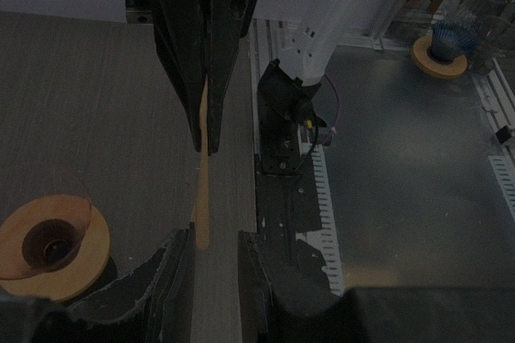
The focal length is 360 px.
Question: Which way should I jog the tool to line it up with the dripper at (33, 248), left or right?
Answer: Going by the photo, left.

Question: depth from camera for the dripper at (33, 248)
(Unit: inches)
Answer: Somewhere near 14.9 inches.

